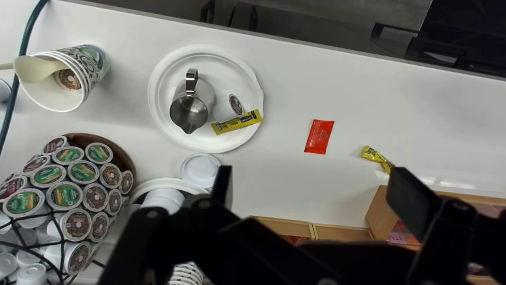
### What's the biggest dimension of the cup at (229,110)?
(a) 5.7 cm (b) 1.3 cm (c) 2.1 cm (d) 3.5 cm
(a)

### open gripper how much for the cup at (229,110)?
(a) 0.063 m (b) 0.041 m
(b)

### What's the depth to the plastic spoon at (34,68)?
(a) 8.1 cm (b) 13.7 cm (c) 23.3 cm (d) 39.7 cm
(d)

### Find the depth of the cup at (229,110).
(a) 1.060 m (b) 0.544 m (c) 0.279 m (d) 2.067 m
(b)

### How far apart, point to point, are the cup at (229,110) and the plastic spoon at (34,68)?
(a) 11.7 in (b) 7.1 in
(a)

